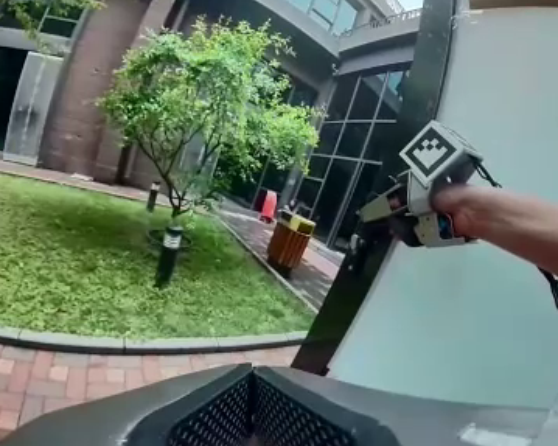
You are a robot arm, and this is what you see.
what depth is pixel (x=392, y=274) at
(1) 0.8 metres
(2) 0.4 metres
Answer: 2
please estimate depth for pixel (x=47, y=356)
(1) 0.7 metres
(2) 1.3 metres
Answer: 1
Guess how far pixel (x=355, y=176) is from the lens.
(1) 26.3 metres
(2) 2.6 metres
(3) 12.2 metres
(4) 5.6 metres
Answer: 4
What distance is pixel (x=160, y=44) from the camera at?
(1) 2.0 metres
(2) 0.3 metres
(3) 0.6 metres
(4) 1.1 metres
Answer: 1
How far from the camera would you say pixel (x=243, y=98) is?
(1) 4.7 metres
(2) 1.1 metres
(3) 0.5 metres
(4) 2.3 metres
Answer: 4
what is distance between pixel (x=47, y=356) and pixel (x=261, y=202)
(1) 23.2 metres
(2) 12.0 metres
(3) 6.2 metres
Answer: 3
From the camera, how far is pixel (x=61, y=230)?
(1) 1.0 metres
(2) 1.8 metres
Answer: 2
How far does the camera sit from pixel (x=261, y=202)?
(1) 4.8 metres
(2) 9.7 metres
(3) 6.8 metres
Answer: 3
